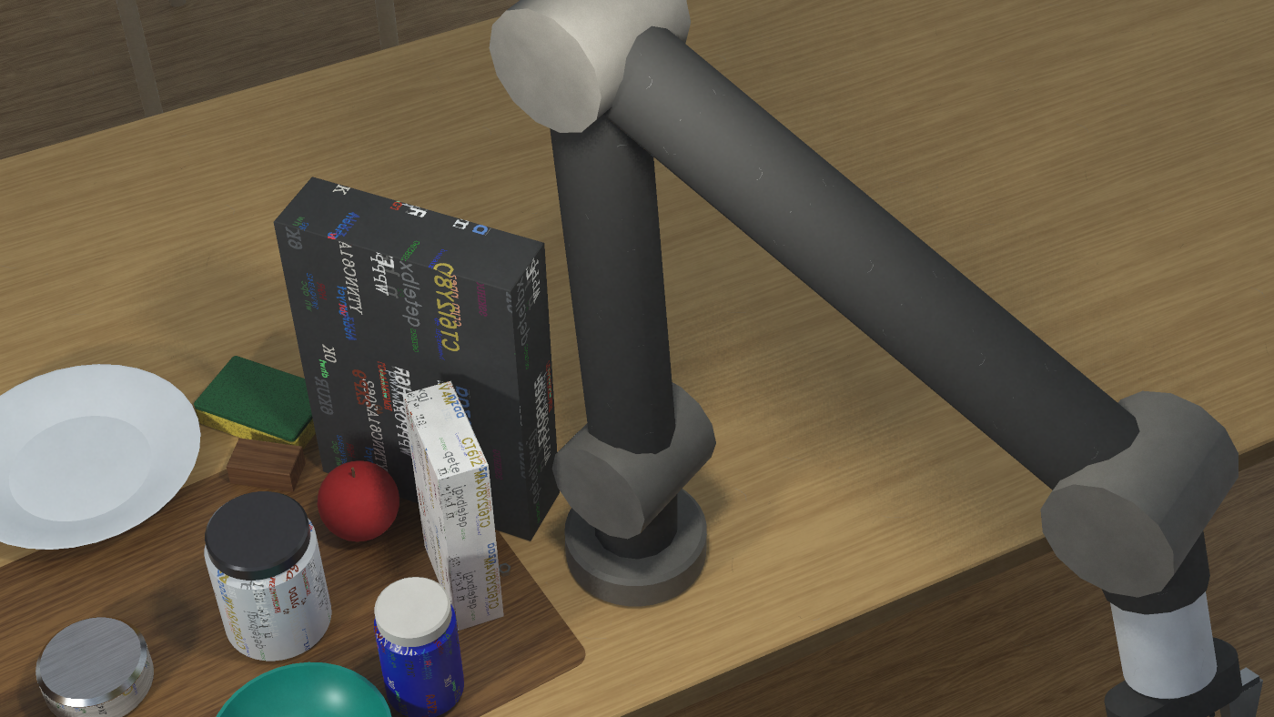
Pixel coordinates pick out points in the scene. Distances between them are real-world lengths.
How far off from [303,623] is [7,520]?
302 mm

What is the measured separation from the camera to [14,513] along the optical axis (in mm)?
1560

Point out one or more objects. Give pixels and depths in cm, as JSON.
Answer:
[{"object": "can", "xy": [95, 669], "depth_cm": 141.4}, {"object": "sponge", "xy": [257, 404], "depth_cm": 162.1}]

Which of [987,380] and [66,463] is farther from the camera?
[66,463]

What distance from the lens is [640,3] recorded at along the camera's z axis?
1.153m

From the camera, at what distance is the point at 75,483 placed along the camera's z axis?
1.587 metres

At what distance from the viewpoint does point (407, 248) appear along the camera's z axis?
1.369 m

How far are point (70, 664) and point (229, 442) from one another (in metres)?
0.275

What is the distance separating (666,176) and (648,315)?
0.586m

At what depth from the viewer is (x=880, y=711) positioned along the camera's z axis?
7.069ft

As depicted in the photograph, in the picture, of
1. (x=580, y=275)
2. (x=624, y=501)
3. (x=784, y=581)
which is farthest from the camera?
(x=784, y=581)

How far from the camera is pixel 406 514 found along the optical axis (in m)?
1.565

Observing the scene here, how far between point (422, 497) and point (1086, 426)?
56.1cm

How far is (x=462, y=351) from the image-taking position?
1406mm

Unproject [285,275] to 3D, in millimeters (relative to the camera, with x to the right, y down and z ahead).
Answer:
(-275, -65, 1432)

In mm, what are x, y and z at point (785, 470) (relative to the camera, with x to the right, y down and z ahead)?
(130, 98, 1596)

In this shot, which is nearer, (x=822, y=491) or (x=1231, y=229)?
(x=822, y=491)

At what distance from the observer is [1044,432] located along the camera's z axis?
113.2 centimetres
